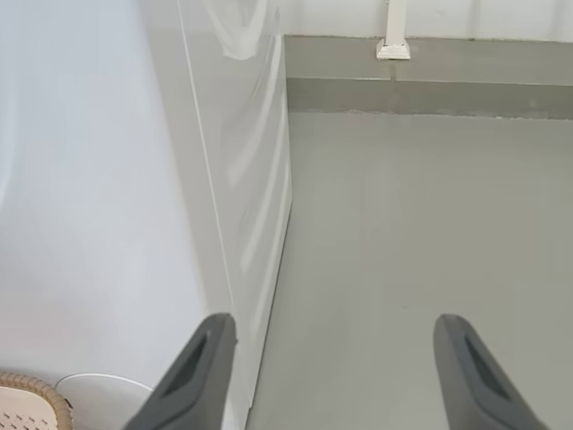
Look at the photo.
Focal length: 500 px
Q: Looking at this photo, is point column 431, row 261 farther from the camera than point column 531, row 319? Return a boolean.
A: true
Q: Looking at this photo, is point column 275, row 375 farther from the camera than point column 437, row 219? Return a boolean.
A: false
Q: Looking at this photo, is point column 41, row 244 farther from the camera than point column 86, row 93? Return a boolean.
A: true
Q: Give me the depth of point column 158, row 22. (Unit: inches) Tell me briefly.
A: 10.3 inches or so.
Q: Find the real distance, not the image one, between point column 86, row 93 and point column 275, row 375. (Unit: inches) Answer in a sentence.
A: It comes to 15.6 inches.
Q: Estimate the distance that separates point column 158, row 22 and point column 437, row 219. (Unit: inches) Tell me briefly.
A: 24.8 inches
